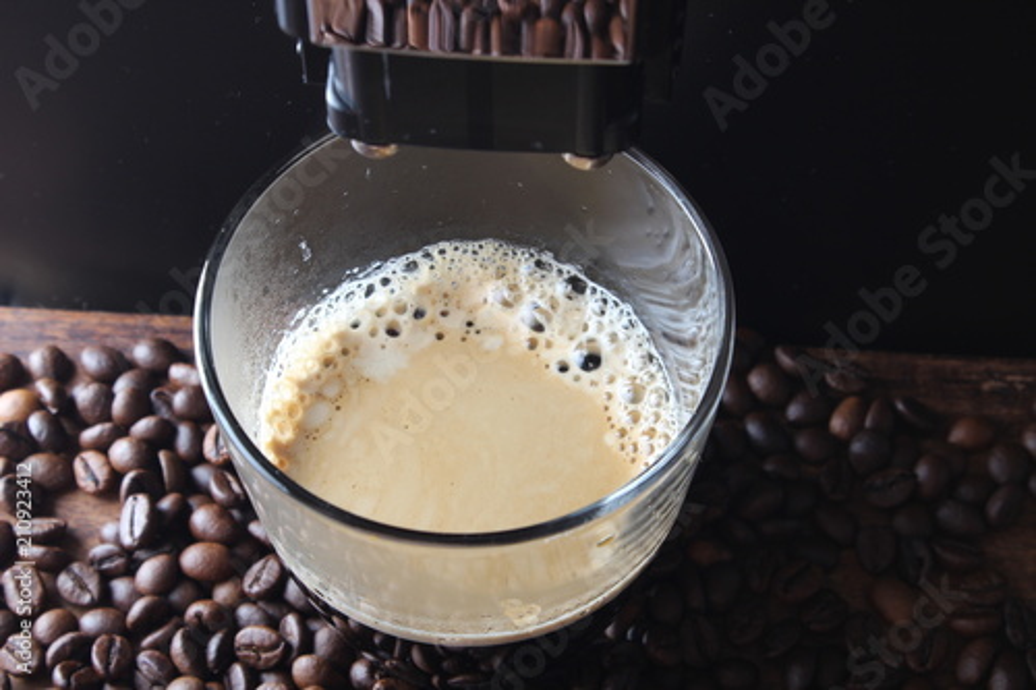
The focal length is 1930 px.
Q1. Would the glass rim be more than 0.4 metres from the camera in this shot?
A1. No

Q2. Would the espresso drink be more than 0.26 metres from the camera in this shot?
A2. Yes

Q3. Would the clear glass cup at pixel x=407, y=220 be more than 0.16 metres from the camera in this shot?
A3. Yes

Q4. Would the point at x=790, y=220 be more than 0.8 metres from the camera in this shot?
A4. No

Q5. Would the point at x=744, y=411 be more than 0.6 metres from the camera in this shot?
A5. No

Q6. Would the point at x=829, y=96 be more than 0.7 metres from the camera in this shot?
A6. No

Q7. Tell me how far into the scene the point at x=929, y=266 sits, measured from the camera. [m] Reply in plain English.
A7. 0.377 metres from the camera.

